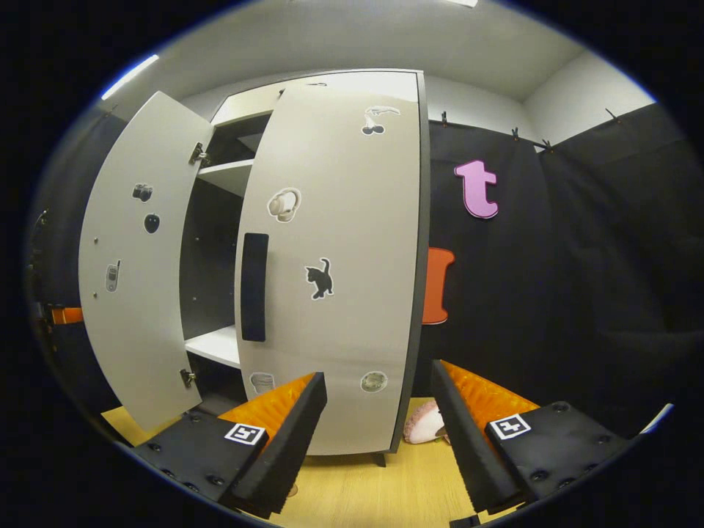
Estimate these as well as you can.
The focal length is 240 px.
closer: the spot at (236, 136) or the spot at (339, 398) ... the spot at (339, 398)
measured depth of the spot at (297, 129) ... 14 in
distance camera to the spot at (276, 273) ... 14 in
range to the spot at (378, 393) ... 13 in
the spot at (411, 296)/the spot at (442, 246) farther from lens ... the spot at (442, 246)
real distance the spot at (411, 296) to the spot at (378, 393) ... 8 in
